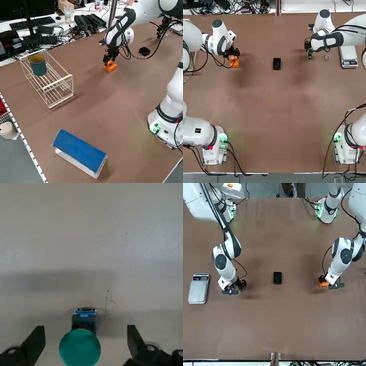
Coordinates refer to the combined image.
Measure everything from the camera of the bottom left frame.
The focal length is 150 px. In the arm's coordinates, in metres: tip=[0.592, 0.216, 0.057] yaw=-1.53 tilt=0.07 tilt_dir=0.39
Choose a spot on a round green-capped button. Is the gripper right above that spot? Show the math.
Round green-capped button: at (80, 347)
Where the gripper would land: (87, 326)
Offset right in the picture ~ -0.003 m
Offset up in the picture ~ -0.006 m
Picture right, in the arm's axes = (cos(yaw), sin(yaw)) = (cos(-1.53), sin(-1.53)) = (0.041, -0.999)
Picture up, in the arm's axes = (-sin(yaw), cos(yaw)) = (0.999, 0.041)
Move = offset right * picture right + offset up * picture up = -0.003 * (0.041, -0.999) + (-0.006) * (0.999, 0.041) = (-0.006, 0.003) m
Goal = tip + move = (0.592, 0.216) + (-0.006, 0.003) = (0.586, 0.219) m
Length of the move = sqrt((-0.006)**2 + 0.003**2) = 0.007 m
Lined up (within 0.02 m)? 0.007 < 0.02, so yes
